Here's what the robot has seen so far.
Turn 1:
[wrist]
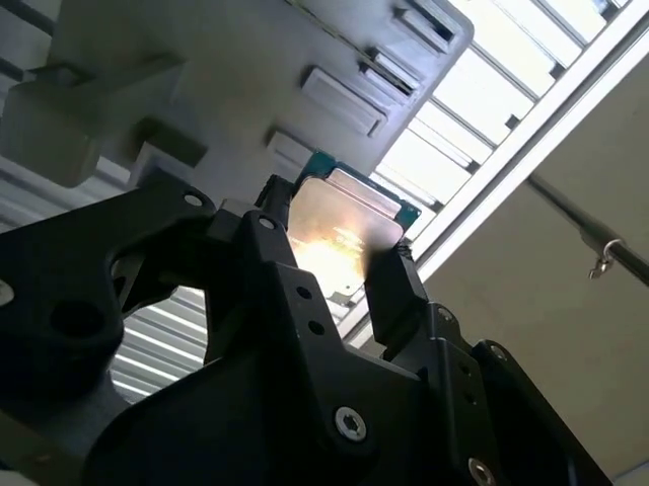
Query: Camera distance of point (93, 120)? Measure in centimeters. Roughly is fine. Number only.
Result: 14
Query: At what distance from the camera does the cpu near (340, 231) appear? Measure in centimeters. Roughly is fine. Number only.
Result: 14
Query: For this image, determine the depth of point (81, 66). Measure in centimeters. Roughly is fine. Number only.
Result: 25
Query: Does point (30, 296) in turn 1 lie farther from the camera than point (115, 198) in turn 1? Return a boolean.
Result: false
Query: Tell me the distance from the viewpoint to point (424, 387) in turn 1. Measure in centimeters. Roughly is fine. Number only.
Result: 9
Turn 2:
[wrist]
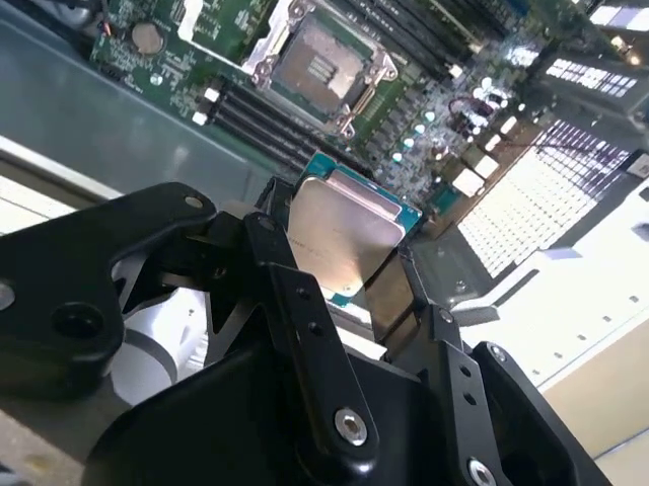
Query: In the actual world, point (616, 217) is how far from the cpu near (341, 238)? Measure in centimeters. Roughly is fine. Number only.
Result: 17
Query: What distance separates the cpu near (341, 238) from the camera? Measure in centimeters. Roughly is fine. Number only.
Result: 14
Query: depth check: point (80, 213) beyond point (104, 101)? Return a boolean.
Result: false
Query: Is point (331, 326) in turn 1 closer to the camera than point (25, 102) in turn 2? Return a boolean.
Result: true
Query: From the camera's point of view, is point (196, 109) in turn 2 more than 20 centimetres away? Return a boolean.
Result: true
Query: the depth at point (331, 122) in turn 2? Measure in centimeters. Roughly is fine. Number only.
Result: 33
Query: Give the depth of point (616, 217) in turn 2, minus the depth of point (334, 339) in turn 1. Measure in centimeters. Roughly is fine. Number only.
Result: 14
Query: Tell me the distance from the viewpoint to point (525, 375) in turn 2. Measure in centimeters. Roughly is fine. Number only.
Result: 11
